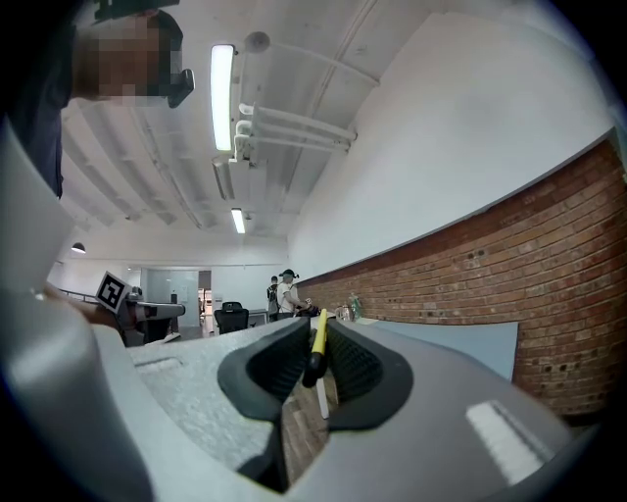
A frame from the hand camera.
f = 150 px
[INFO] farther target (point (377, 286), point (342, 304)): point (342, 304)
[INFO] direct distance point (292, 159)–point (377, 286): 224 cm
[INFO] larger camera distance point (292, 159) or point (297, 294): point (297, 294)
[INFO] point (269, 144)-to-point (233, 287) depth gap: 219 cm
